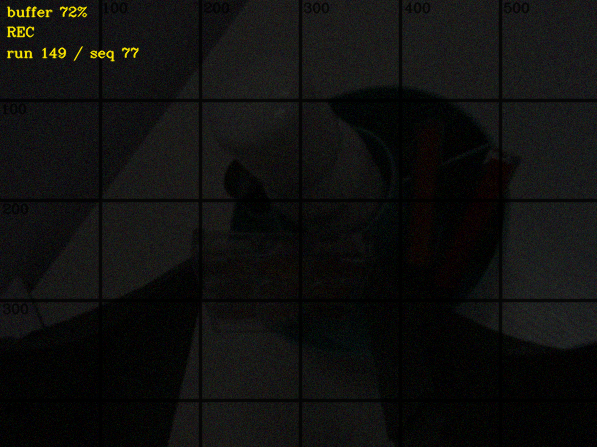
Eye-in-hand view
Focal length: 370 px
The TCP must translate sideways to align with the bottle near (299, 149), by 0.6 centimetres right.
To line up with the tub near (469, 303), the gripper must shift right.
